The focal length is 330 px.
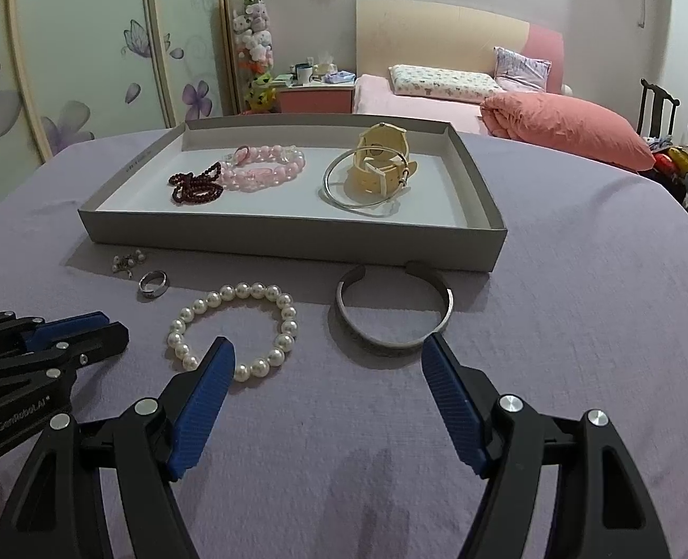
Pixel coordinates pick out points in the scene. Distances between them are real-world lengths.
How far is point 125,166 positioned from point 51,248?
115mm

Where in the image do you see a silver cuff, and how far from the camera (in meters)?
(393, 315), 0.183 meters

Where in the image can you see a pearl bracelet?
(235, 328)

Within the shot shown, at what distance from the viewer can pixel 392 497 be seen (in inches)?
4.49

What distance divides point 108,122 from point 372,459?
55.42 inches

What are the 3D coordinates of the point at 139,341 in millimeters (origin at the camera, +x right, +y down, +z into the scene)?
(-120, 39, 163)

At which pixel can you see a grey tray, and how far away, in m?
(277, 243), 0.202 m

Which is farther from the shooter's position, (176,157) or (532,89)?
(532,89)

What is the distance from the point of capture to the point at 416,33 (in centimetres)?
158.6

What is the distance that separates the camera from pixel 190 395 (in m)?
0.080

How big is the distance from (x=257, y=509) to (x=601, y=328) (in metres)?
0.227

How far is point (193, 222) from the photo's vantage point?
7.71 inches

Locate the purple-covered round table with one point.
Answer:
(567, 336)

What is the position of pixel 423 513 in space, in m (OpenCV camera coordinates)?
(0.034, 0.099, 0.108)

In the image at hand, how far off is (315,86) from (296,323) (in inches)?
74.44

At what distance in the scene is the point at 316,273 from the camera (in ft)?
0.674

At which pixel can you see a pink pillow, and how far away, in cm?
(567, 130), 86.6 cm

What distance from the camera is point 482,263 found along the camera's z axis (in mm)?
198

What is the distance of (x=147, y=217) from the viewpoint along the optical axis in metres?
0.196

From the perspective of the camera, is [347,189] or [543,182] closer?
[347,189]

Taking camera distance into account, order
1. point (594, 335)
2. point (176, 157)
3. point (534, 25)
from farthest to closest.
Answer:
1. point (534, 25)
2. point (176, 157)
3. point (594, 335)

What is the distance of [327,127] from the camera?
13.31 inches
